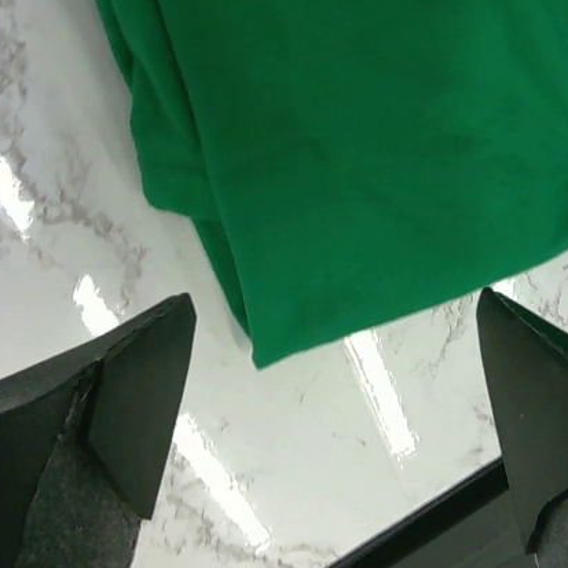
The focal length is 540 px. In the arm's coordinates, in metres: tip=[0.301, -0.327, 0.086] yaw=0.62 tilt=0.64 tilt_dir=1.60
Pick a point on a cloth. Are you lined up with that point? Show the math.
Cloth: pixel (394, 106)
Going straight down, the gripper lands at: (282, 249)
Error right in the image ≈ 0.040 m
Error up in the image ≈ 0.048 m
Image right, in the arm's axes = (cos(yaw), sin(yaw)) = (cos(0.62), sin(0.62)) = (0.814, 0.581)
Image up, in the arm's axes = (-sin(yaw), cos(yaw)) = (-0.581, 0.814)
Move = error right × image right + error up × image up = 0.040 × (0.814, 0.581) + 0.048 × (-0.581, 0.814) = (0.005, 0.062) m
Target = tip + move = (0.301, -0.327) + (0.005, 0.062) = (0.306, -0.265) m
Length of the move = √(0.005² + 0.062²) = 0.062 m
Lined up (within 0.02 m)? 0.062 ≥ 0.02, so no
